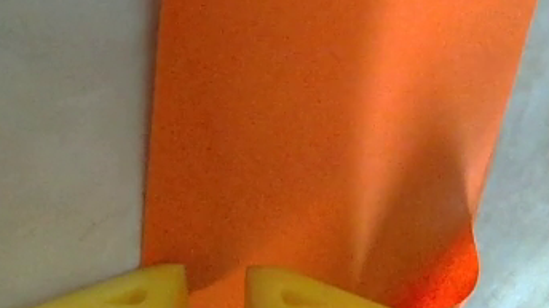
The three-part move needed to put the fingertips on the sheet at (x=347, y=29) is 2.0 centimetres right, 3.4 centimetres up and 2.0 centimetres forward.
